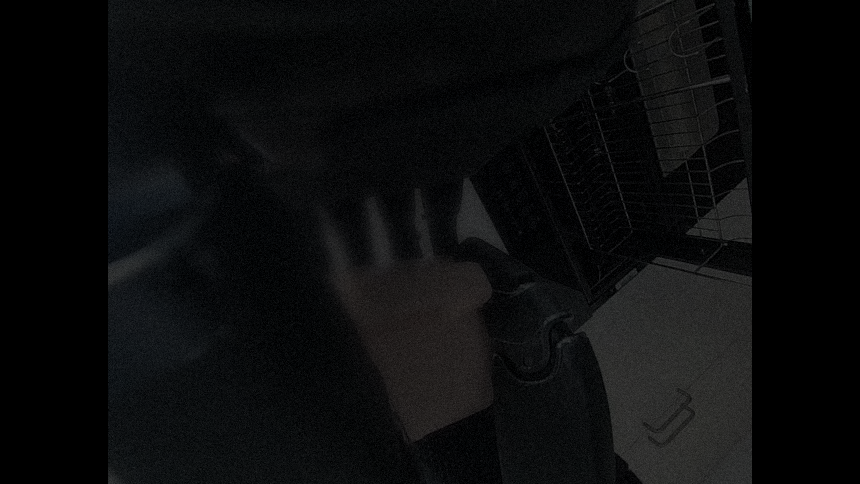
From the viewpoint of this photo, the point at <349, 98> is 0.05 meters away.
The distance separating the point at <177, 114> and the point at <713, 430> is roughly 0.99 meters.
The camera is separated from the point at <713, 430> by 0.65 meters.
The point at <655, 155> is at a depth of 0.47 meters.
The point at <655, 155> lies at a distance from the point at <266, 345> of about 0.59 meters.
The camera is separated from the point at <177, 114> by 0.04 meters.
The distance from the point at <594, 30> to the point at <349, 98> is 0.04 meters.
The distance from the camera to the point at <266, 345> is 0.05 meters.
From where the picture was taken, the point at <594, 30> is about 0.05 meters away.
